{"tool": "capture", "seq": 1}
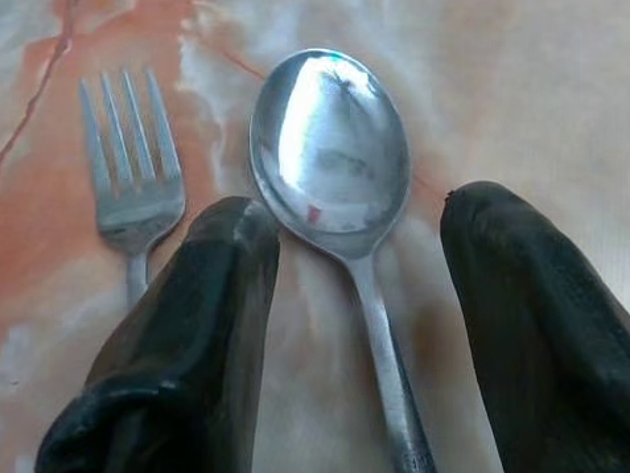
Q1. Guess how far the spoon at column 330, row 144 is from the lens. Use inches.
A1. 5.2 inches

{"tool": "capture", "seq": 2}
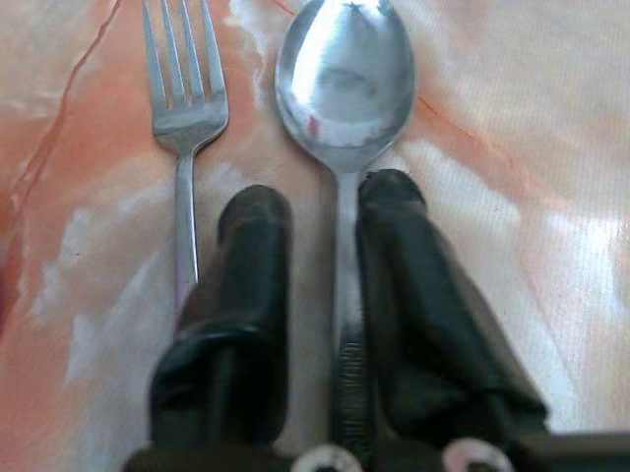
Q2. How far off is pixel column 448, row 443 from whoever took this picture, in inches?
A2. 4.5 inches

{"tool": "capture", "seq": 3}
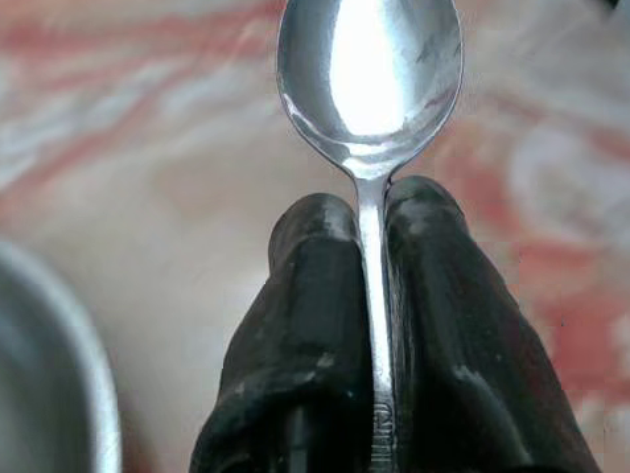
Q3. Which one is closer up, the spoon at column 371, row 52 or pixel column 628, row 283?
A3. the spoon at column 371, row 52

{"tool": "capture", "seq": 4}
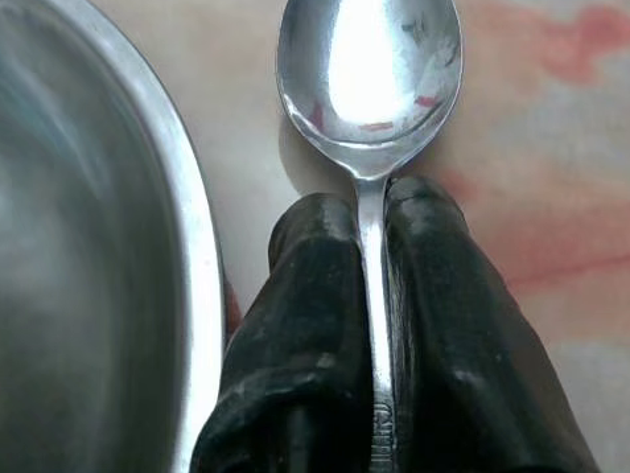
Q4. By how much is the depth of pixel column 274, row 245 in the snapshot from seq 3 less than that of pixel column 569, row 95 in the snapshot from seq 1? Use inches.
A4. 2.4 inches

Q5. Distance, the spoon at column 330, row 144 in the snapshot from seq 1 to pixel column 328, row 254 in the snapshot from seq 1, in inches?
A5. 1.1 inches

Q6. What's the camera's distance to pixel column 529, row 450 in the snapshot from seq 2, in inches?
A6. 3.6 inches

